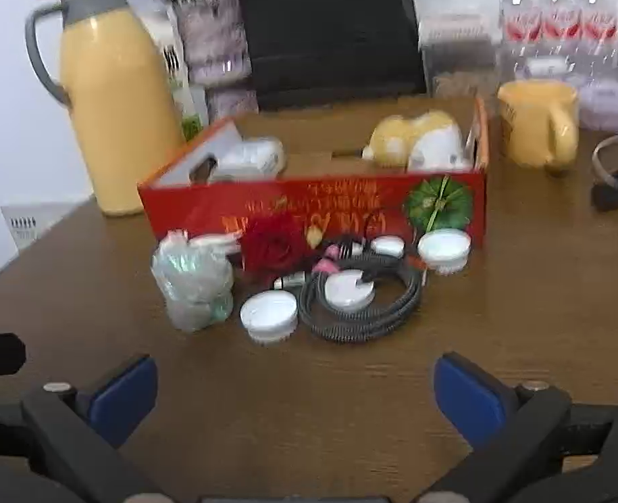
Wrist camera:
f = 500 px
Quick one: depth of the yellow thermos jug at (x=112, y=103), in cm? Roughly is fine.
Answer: 54 cm.
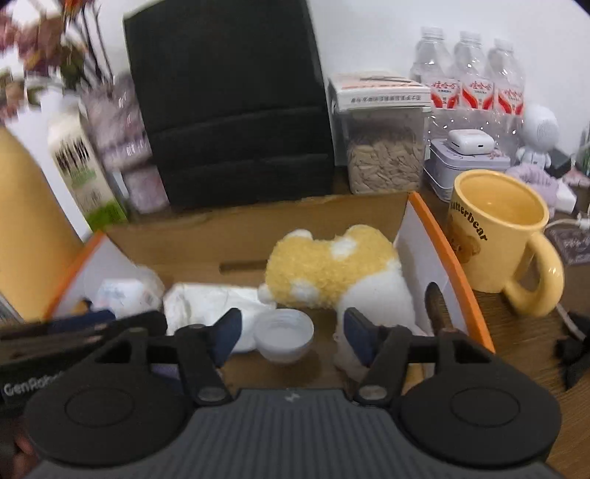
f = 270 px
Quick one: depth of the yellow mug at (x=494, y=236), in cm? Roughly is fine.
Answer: 17 cm.
